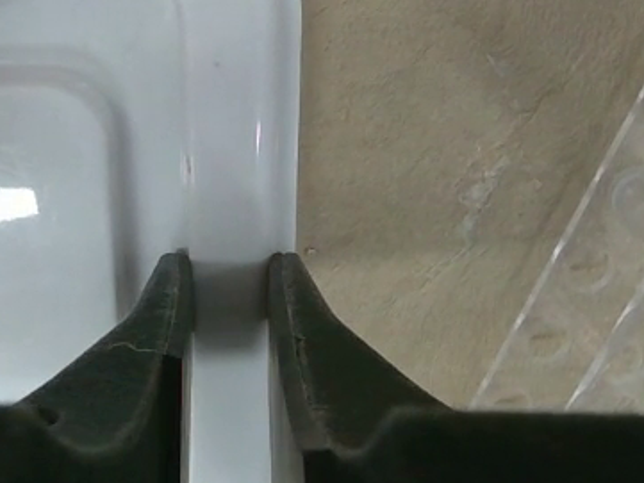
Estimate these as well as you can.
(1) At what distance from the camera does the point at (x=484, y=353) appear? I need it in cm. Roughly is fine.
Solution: The depth is 18 cm.
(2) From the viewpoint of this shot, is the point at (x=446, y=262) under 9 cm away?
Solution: no
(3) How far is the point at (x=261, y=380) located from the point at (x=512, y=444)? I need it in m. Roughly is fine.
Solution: Estimated: 0.14 m.
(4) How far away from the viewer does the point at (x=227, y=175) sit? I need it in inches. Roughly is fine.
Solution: 6 in.
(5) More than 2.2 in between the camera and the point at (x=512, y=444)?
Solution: no
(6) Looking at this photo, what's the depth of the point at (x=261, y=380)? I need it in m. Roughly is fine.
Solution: It's 0.17 m away.
